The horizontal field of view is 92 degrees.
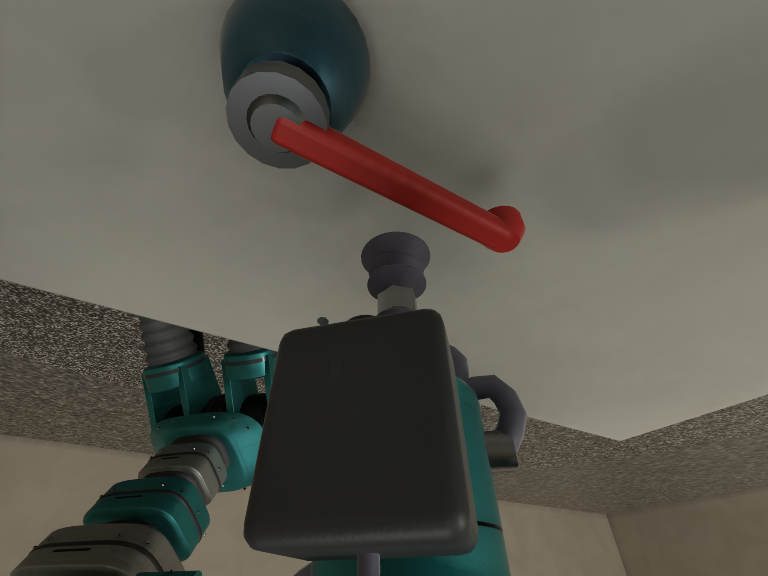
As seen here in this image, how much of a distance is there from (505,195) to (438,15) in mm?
105

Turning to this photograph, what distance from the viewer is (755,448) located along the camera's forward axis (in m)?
3.152

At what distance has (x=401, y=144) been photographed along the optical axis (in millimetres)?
203

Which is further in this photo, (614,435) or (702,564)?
(702,564)

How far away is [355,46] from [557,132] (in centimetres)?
11.5

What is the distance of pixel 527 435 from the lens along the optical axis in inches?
112.36

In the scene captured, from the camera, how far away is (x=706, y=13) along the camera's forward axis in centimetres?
15.9

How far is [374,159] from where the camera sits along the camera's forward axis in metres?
0.145

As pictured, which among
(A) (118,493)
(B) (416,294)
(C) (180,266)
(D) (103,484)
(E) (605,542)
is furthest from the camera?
(E) (605,542)

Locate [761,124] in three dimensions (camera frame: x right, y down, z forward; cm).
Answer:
(19.8, -8.6, 19.6)

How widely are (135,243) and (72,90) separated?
0.335 feet

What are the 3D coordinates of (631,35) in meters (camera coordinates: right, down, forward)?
(0.109, -0.111, 0.165)

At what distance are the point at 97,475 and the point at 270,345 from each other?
356.2 cm

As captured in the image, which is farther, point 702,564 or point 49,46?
point 702,564

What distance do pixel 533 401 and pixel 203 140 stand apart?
44.6 centimetres

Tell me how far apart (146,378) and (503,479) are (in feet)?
13.129

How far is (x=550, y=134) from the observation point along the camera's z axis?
0.654ft

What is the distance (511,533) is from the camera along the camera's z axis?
14.718ft

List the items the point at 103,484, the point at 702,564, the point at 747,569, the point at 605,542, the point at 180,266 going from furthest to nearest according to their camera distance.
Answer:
the point at 605,542, the point at 702,564, the point at 747,569, the point at 103,484, the point at 180,266

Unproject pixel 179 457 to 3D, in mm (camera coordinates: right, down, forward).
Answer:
(-337, 279, 615)

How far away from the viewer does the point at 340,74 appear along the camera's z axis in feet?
0.471

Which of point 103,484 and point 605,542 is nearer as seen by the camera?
point 103,484

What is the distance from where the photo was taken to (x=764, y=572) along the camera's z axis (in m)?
3.992
